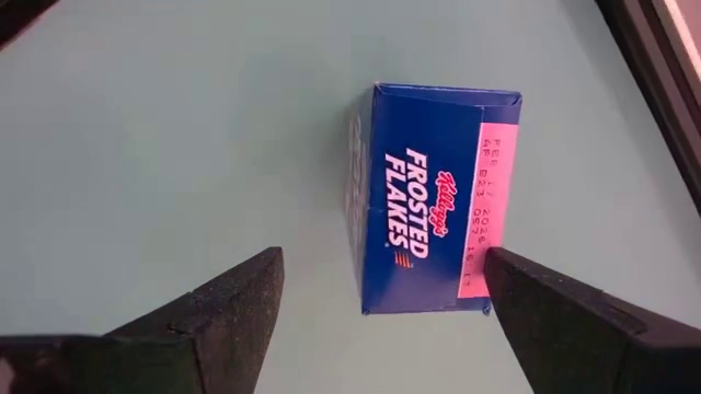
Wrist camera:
How far forward is the blue cereal box near (432,132), measured from the fingertips along where the gripper points?
about 0.7 centimetres
right shift needed to reach the blue cereal box near (432,132)? (Y/N)
Y
Homework: given the wrist camera view, must the robot's hand move up or down to point directly at the blue cereal box near (432,132)?
up
